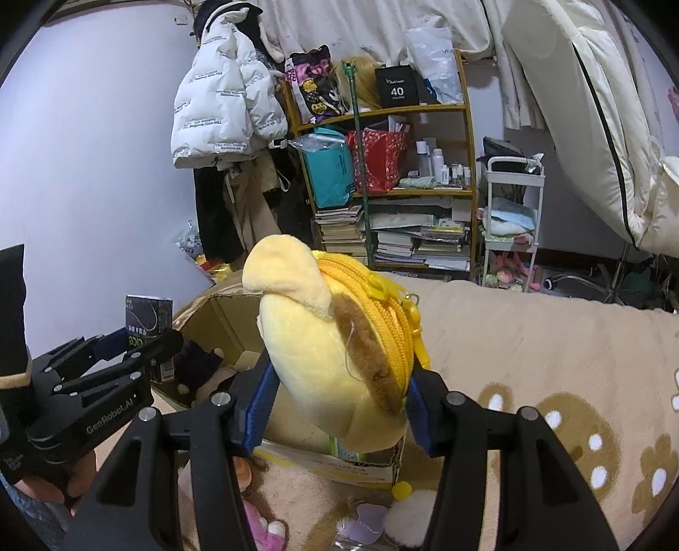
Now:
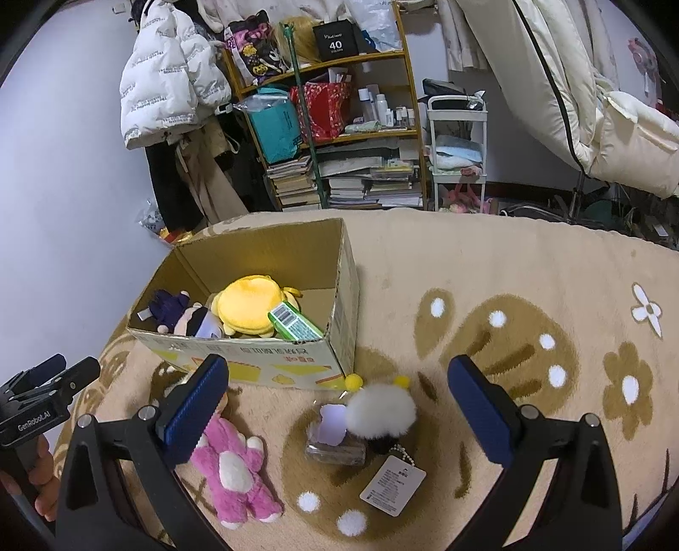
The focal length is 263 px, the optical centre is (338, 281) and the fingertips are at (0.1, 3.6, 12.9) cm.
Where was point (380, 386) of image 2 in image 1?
[427, 494]
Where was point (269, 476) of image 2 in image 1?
out of view
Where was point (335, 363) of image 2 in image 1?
[390, 477]
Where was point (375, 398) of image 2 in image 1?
[424, 509]
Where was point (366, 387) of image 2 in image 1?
[413, 494]
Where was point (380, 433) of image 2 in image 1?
[419, 544]
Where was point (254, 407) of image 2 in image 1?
[280, 490]
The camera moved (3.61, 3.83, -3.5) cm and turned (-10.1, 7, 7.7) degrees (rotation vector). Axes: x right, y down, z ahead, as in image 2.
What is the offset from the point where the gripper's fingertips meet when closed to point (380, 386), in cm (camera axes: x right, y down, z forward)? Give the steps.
Same point in image 1: (427, 494)
Lens distortion: too large to triangulate
Depth by eye ≈ 21.4 cm
Right of the camera ≈ 3.7 cm
Down from the camera ≈ 9.2 cm
Offset = (right, down, depth) - fingertips = (3.7, 9.2, 21.4) - (0.1, 3.6, 12.9) = (3.6, 5.6, 8.5) cm
Would closing now pinch that exact spot? no
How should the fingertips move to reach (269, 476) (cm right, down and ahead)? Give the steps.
Same point in image 1: out of view, so can't triangulate
Depth by eye ≈ 20.3 cm
Right of the camera ≈ -6.9 cm
Down from the camera ≈ 19.6 cm
Offset = (right, down, depth) - fingertips = (-6.9, 19.6, 20.3) - (0.1, 3.6, 12.9) = (-7.0, 16.0, 7.4) cm
Would closing now pinch that exact spot? no
